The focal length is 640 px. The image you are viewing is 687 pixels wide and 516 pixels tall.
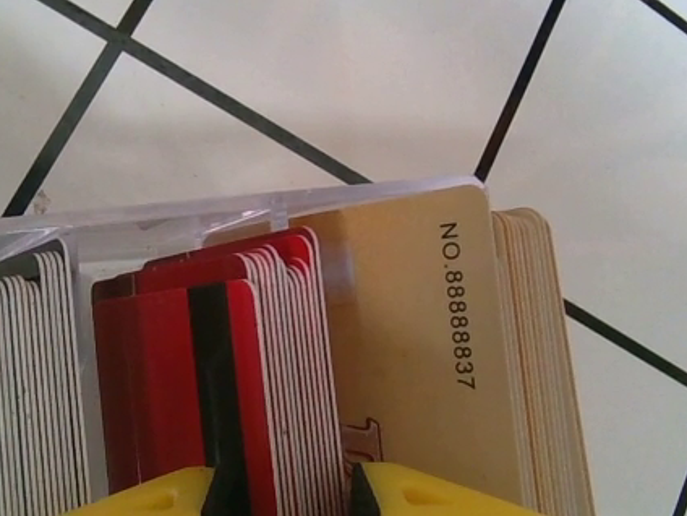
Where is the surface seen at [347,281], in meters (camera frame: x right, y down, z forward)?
(0.000, 0.003, 0.096)

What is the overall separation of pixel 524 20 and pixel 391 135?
56 millimetres

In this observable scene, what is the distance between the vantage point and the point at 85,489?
0.293ft

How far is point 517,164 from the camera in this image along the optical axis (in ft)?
0.611

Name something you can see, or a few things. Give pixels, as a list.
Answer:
- clear tray (166,215)

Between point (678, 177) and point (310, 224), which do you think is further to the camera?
point (678, 177)

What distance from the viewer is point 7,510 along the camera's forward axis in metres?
0.084

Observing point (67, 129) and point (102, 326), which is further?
point (67, 129)

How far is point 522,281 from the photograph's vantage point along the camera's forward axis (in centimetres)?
9.5

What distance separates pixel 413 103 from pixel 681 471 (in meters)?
0.133

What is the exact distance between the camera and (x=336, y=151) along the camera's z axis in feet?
0.549

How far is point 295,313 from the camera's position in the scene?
8.8 cm

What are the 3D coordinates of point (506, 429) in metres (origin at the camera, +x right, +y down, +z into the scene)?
(0.023, 0.024, 0.093)

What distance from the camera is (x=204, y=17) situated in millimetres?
158

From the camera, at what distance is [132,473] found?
9.3cm

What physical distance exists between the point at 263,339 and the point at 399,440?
0.094 ft

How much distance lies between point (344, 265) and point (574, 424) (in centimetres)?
4.0

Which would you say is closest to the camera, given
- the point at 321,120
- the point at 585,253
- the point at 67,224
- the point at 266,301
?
the point at 266,301
